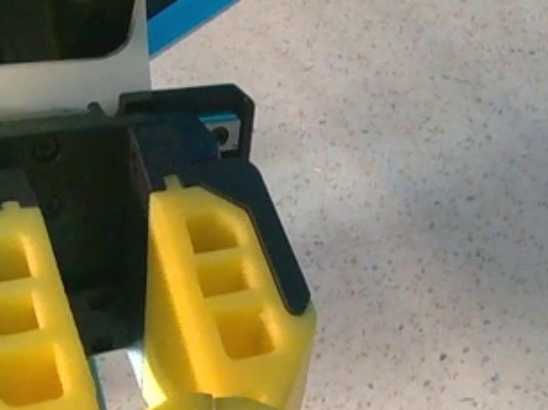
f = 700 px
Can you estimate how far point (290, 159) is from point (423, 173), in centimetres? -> About 9.7 cm.
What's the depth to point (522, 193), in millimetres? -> About 405 mm.
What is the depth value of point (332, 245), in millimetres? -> About 438 mm.
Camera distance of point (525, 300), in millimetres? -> About 371 mm.
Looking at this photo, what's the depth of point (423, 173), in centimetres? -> About 43.9 cm.
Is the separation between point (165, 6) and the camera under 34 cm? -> No.
